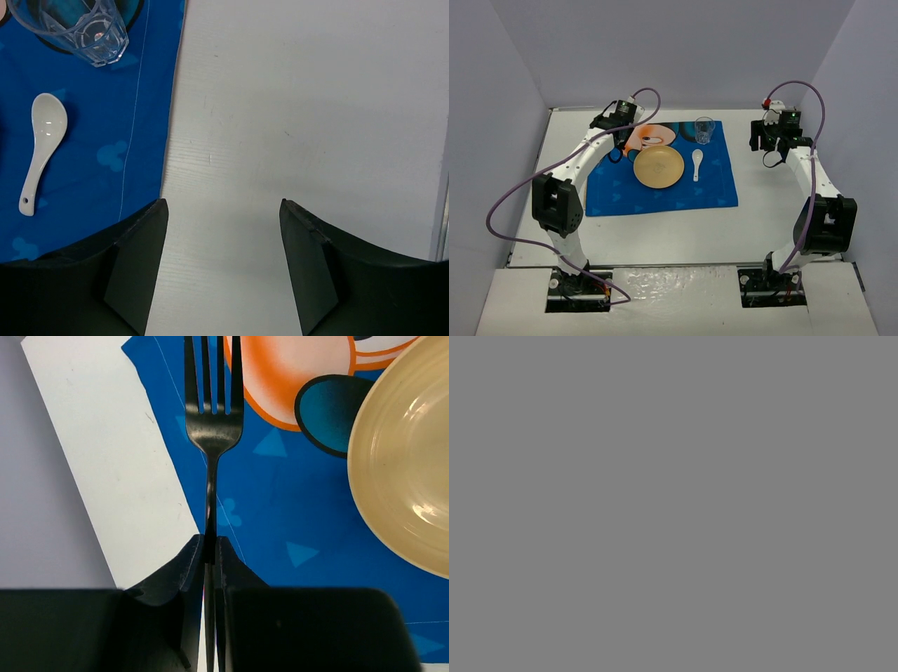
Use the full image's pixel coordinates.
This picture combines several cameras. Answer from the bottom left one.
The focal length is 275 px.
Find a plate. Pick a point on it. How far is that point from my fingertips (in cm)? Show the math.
Where the fingertips would meet: pixel (211, 539), depth ≈ 14.9 cm
Plate: pixel (407, 469), depth ≈ 22.6 cm
Forward = object depth - fingertip depth = 22.6 - 14.9 = 7.7 cm
Right of the fingertips ≈ 16.0 cm
Down from the fingertips ≈ -4.9 cm
Straight-line distance = √(forward² + right² + down²) = √(7.7² + 16.0² + (-4.9)²) = 18.4 cm
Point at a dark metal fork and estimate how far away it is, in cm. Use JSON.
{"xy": [212, 420], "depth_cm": 12.7}
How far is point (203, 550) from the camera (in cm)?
13.3
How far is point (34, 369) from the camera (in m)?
0.425
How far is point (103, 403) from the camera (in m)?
0.375
